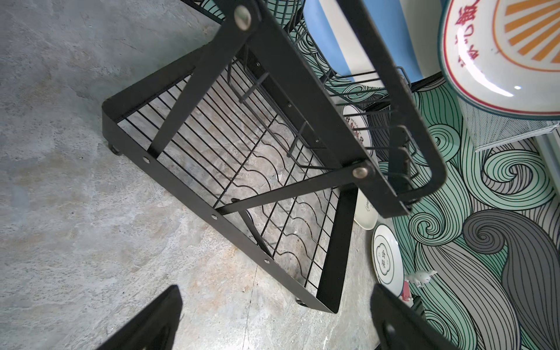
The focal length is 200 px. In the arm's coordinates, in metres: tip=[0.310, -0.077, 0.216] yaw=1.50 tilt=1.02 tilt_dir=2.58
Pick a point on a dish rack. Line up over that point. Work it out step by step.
Dish rack: pixel (230, 125)
Going straight down, the gripper lands at: (171, 275)
Error right in the image ≈ 0.054 m
Error up in the image ≈ 0.228 m
Image right, in the arm's axes = (cos(yaw), sin(yaw)) = (cos(1.50), sin(1.50)) = (0.071, 0.997)
Image up, in the arm's axes = (-sin(yaw), cos(yaw)) = (-0.997, 0.071)
Move = error right * image right + error up * image up = 0.054 * (0.071, 0.997) + 0.228 * (-0.997, 0.071) = (-0.223, 0.070) m
Goal = tip + move = (0.310, -0.077) + (-0.223, 0.070) = (0.087, -0.007) m
Length of the move = sqrt((-0.223)^2 + 0.070^2) = 0.234 m
Already lined up (within 0.02 m)? 0.234 >= 0.02, so no
